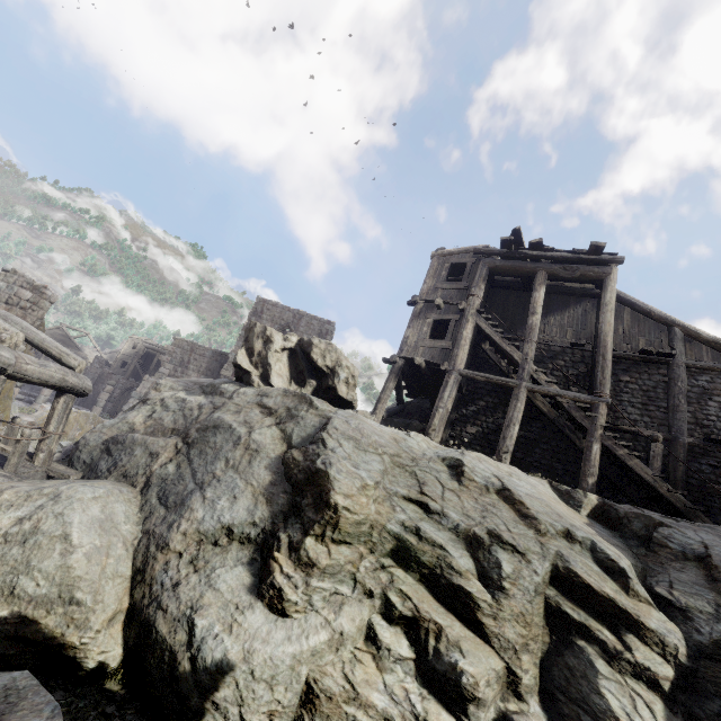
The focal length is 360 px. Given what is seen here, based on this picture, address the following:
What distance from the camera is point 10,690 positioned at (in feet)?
6.52

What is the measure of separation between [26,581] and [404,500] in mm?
6207

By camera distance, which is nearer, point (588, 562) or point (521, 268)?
point (588, 562)

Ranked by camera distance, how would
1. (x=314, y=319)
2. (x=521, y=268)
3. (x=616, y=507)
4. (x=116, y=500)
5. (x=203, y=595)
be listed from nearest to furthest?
1. (x=203, y=595)
2. (x=116, y=500)
3. (x=616, y=507)
4. (x=521, y=268)
5. (x=314, y=319)

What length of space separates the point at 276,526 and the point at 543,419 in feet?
36.5

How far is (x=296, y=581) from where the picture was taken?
5.69 meters

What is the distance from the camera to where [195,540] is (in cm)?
664

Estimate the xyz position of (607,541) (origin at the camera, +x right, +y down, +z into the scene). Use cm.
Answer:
(520, 380, 757)

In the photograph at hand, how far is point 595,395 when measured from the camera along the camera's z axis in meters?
11.5

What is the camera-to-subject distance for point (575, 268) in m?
13.5

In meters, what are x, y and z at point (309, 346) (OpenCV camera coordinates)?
(-1.53, -0.42, 10.73)

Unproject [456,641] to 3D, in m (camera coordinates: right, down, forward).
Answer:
(1.48, 4.33, 5.55)

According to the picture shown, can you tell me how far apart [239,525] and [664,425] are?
13.9 meters

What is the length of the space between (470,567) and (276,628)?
3288 mm

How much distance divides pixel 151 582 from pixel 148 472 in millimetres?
3065

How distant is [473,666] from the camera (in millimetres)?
5215

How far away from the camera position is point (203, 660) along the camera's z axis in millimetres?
4926

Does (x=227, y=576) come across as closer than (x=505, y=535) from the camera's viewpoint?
Yes

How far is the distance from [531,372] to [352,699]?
10474 mm

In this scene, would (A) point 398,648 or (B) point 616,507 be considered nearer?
(A) point 398,648

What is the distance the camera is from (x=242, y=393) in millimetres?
10008

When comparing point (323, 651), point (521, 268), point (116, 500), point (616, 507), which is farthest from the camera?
point (521, 268)

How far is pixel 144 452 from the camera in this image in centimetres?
909
